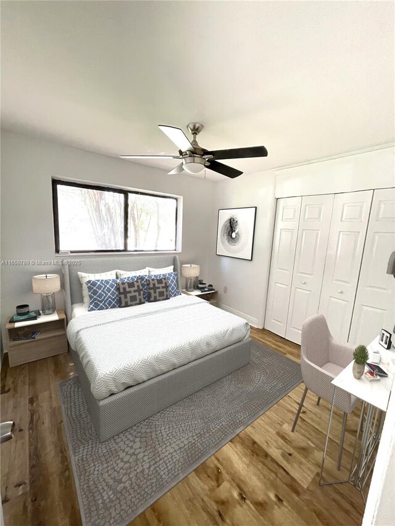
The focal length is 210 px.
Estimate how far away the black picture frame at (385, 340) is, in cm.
166.3
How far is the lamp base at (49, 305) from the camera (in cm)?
267.2
